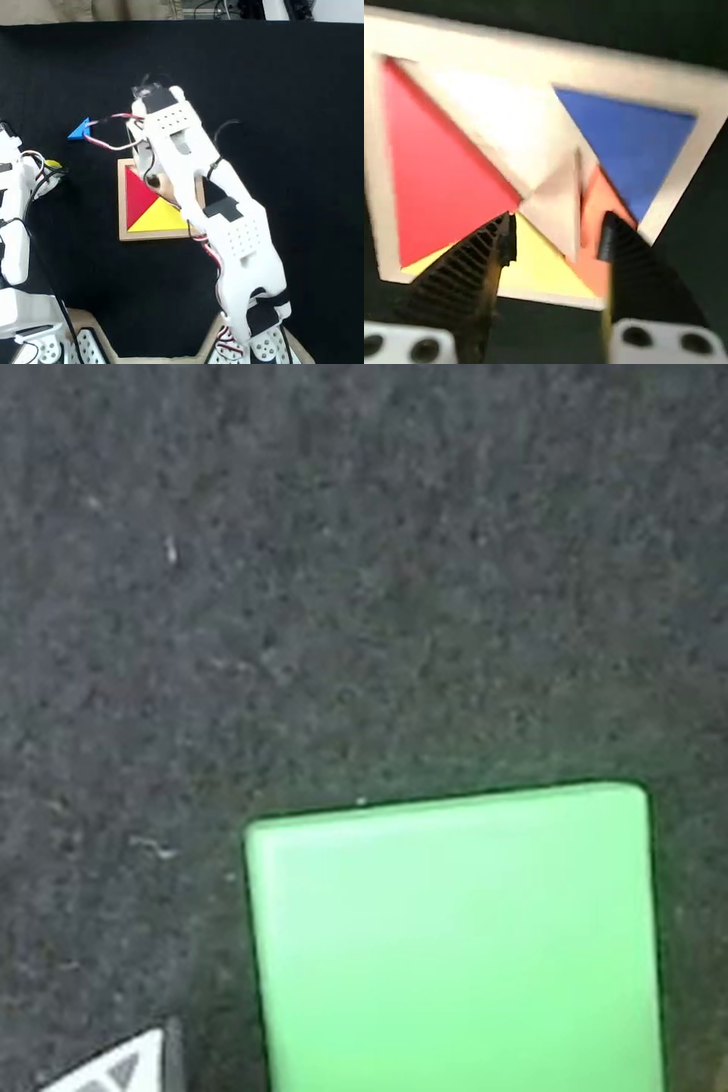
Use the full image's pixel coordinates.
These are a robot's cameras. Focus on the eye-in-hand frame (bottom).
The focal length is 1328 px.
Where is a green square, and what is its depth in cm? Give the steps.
Position in the image: (457, 992)
Opposite edges: (263, 1017), (658, 975)
Size in the image = √((658 - 263)² + (1017 - 975)²) = 397 px
Actual size ≈ 3.8 cm
Distance = focal length × actual size / size in the image = 1328 × 3.8 / 397 = 12.7 cm
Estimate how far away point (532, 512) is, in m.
0.133
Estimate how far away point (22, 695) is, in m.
0.131
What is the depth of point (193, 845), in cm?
13.4
